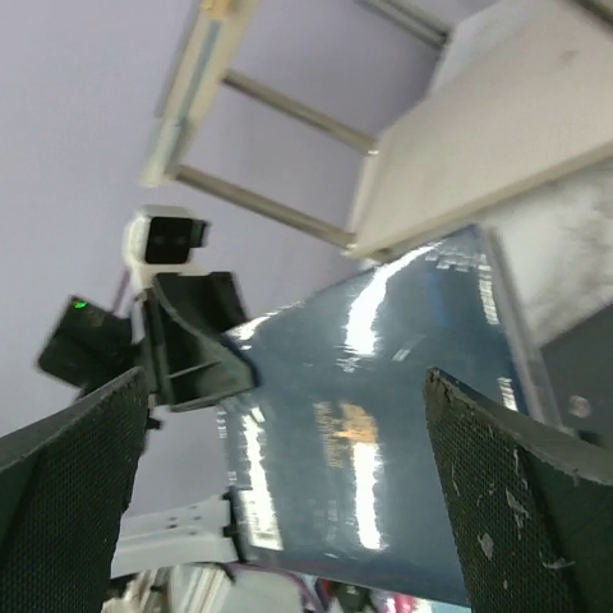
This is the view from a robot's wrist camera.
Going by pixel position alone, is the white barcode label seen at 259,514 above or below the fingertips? In the picture, the white barcode label seen at 259,514 is below the fingertips.
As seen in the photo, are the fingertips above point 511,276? No.
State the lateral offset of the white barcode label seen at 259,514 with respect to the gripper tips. For the white barcode label seen at 259,514: 1.6 cm to the left.
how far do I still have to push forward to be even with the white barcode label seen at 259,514 It's 2.0 cm.
